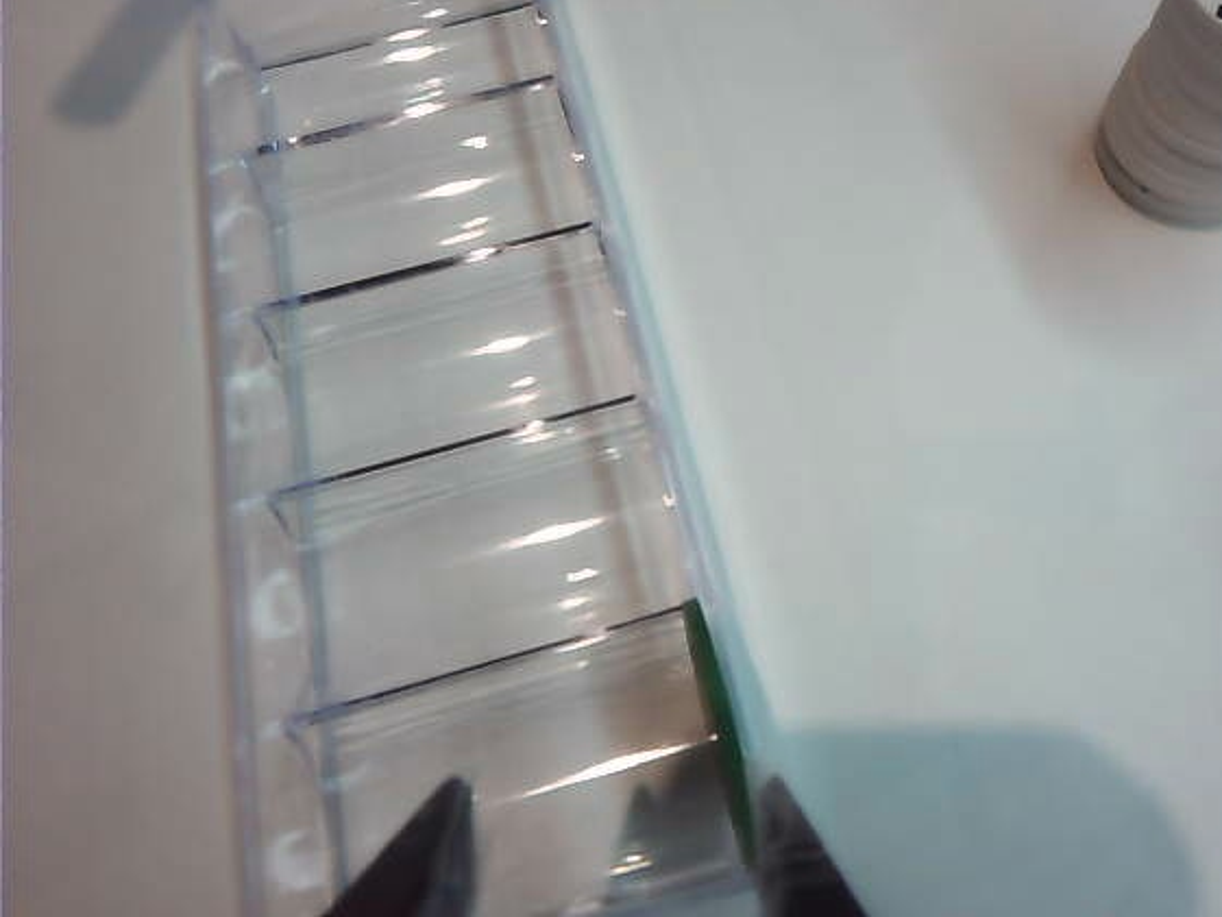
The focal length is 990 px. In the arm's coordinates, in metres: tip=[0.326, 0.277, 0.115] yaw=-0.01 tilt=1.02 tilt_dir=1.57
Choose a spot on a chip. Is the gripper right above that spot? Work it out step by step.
Chip: pixel (719, 728)
Where the gripper would land: (667, 826)
Error right in the picture ≈ 0.009 m
Error up in the picture ≈ 0.013 m
Picture right, in the arm's axes = (cos(yaw), sin(yaw)) = (cos(-0.01), sin(-0.01)) = (1.000, -0.010)
Picture up, in the arm's axes = (-sin(yaw), cos(yaw)) = (0.010, 1.000)
Move = error right · picture right + error up · picture up = 0.009 · (1.000, -0.010) + 0.013 · (0.010, 1.000) = (0.009, 0.013) m
Goal = tip + move = (0.326, 0.277) + (0.009, 0.013) = (0.335, 0.290) m
Distance to move = √(0.009² + 0.013²) = 0.016 m
Lined up (within 0.02 m)? 0.016 < 0.02, so yes
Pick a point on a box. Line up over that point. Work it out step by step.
Box: pixel (417, 321)
Where the gripper would land: (667, 826)
Error right in the picture ≈ -0.057 m
Error up in the picture ≈ 0.097 m
Picture right, in the arm's axes = (cos(yaw), sin(yaw)) = (cos(-0.01), sin(-0.01)) = (1.000, -0.010)
Picture up, in the arm's axes = (-sin(yaw), cos(yaw)) = (0.010, 1.000)
Move = error right · picture right + error up · picture up = -0.057 · (1.000, -0.010) + 0.097 · (0.010, 1.000) = (-0.056, 0.098) m
Goal = tip + move = (0.326, 0.277) + (-0.056, 0.098) = (0.270, 0.375) m
Distance to move = √((-0.056)² + 0.098²) = 0.113 m
Lined up to begin with (within 0.02 m)? 0.113 ≥ 0.02, so no
